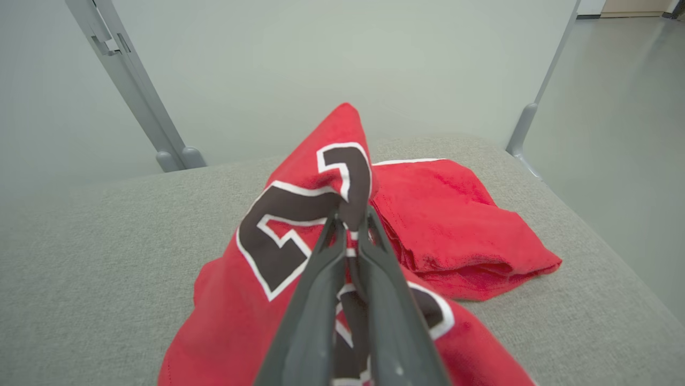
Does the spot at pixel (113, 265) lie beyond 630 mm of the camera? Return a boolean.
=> false
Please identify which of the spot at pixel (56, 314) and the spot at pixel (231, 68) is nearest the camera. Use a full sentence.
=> The nearer to the camera, of the spot at pixel (56, 314) and the spot at pixel (231, 68), is the spot at pixel (56, 314).
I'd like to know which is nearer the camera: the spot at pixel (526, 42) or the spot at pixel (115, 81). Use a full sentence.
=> For the spot at pixel (526, 42) versus the spot at pixel (115, 81), closer to the camera is the spot at pixel (115, 81).
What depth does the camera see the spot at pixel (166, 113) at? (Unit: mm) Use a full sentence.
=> The range from the camera to the spot at pixel (166, 113) is 595 mm.
